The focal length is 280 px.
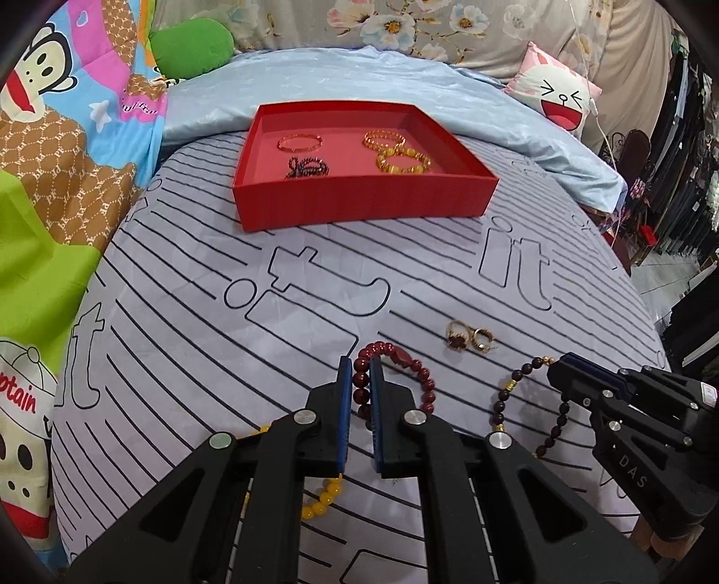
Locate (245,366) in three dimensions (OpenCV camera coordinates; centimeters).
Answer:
(-7.2, 4.7, 15.9)

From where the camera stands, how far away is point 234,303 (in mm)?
185

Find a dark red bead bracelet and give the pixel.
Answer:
(426, 386)

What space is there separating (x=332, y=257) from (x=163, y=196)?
0.23m

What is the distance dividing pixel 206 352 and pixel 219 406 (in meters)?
0.04

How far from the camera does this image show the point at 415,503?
4.72 inches

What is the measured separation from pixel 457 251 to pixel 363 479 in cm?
19.5

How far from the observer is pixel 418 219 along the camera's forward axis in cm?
25.4

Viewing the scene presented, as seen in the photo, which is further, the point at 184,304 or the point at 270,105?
the point at 270,105

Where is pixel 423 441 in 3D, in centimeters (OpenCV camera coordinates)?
(1.8, 4.2, 6.9)

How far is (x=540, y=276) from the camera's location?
0.23m

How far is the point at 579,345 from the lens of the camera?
0.19 meters

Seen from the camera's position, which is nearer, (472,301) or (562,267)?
(472,301)

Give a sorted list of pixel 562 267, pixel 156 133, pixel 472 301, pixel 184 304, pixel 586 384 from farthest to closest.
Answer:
1. pixel 156 133
2. pixel 562 267
3. pixel 472 301
4. pixel 184 304
5. pixel 586 384

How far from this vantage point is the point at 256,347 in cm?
16.8

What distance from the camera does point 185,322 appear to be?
17.0 centimetres

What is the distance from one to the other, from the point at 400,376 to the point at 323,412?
91mm

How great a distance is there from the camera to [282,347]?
170mm
